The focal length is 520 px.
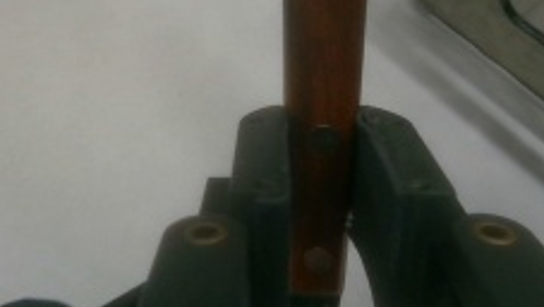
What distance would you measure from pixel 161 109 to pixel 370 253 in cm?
12.9

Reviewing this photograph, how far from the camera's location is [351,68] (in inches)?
3.30

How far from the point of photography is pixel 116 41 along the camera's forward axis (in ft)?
0.667

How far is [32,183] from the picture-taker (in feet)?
0.636

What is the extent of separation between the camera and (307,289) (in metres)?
0.097

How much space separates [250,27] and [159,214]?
0.077 m

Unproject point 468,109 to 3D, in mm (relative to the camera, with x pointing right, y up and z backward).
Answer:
(69, 16, -181)

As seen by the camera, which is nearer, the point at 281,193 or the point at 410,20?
the point at 281,193

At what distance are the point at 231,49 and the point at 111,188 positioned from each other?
68mm

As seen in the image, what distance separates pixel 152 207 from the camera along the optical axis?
0.187 m

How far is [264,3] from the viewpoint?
19.9 centimetres

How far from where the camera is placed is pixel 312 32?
0.082 metres

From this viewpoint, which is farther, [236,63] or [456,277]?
[236,63]

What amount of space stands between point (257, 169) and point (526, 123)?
0.135m

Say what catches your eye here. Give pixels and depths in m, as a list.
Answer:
- handle (329, 3): 0.079 m

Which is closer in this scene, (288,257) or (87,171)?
(288,257)

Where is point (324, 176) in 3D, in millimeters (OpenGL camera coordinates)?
(9, -4, -90)

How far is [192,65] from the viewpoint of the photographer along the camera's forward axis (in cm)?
19.7
